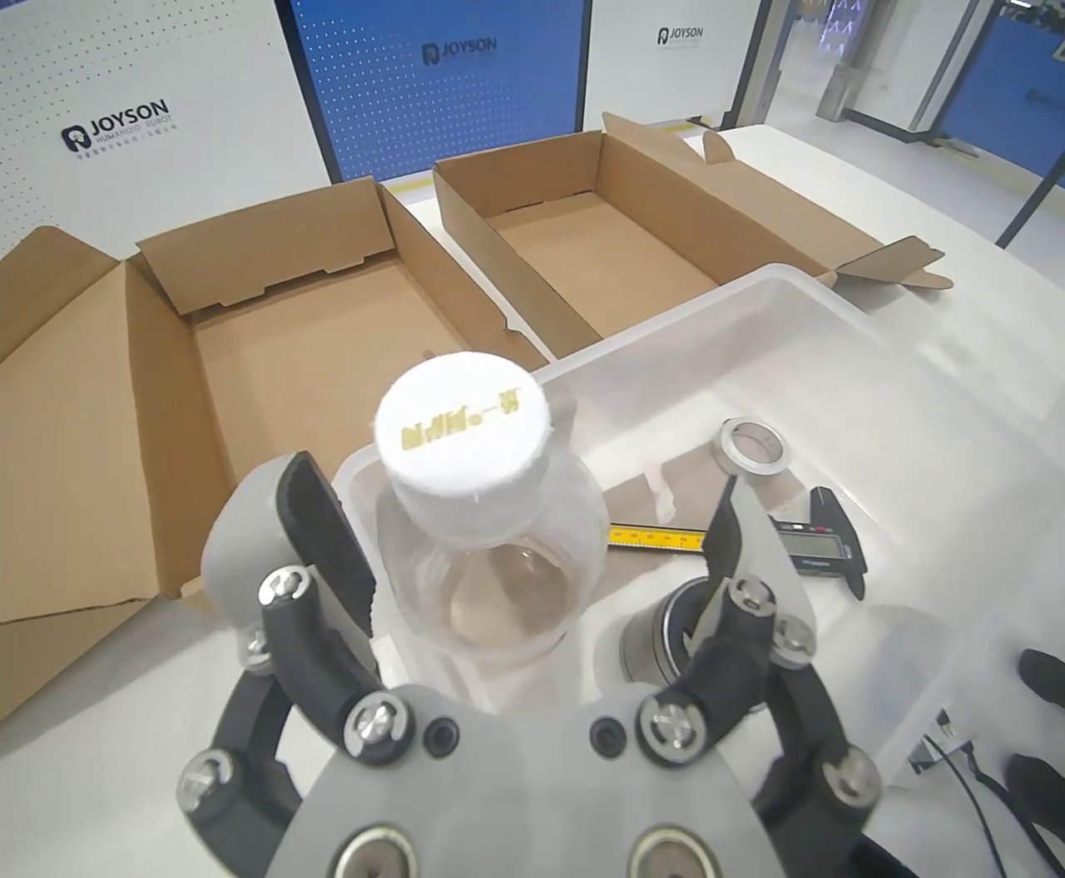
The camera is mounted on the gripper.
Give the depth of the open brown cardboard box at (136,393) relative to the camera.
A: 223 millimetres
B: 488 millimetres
A
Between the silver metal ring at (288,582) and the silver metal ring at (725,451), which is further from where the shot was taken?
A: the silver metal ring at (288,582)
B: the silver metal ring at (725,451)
B
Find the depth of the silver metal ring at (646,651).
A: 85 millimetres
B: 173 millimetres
B
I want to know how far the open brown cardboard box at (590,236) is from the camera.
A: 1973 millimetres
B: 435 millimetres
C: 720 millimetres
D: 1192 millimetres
B
